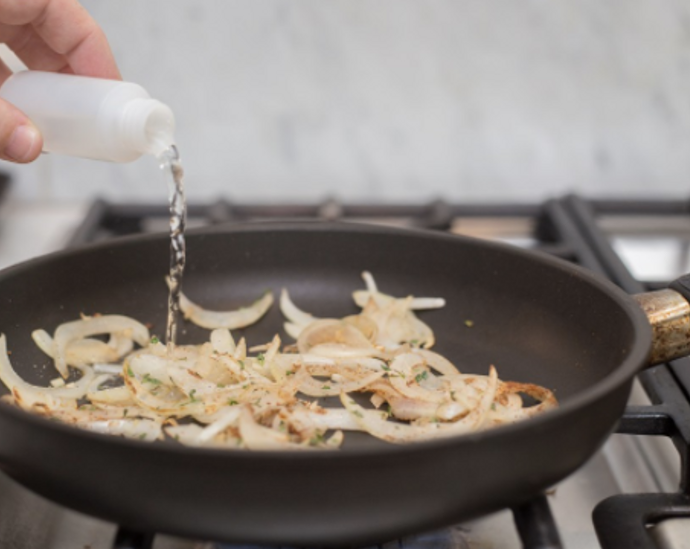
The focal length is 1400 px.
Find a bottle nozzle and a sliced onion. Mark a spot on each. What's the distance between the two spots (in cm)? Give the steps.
Bottle nozzle: pixel (148, 126), depth: about 50.9 cm
Sliced onion: pixel (92, 330), depth: about 56.4 cm
Offset across the image: about 8.2 cm
Depth offset = 56.4 - 50.9 = 5.5 cm
Straight-line distance = sqrt(offset across the image^2 + depth offset^2) = sqrt(8.2^2 + 5.5^2) = 9.9 cm
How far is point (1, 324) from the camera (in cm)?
53.4
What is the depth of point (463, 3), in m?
0.724
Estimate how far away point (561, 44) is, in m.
0.736
